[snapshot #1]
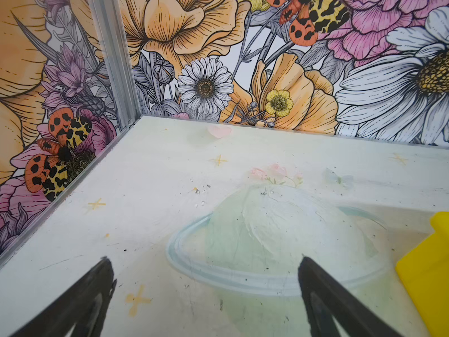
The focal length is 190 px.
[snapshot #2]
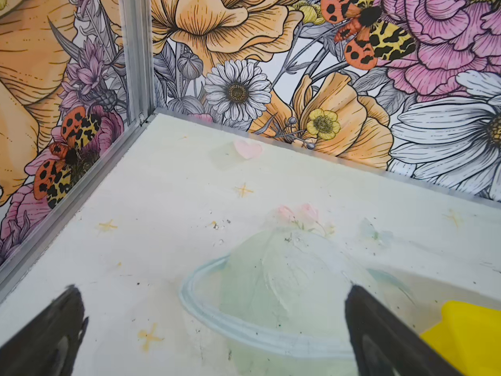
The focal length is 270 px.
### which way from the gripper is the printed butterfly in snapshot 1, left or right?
Left.

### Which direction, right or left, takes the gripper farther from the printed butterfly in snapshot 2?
Left.

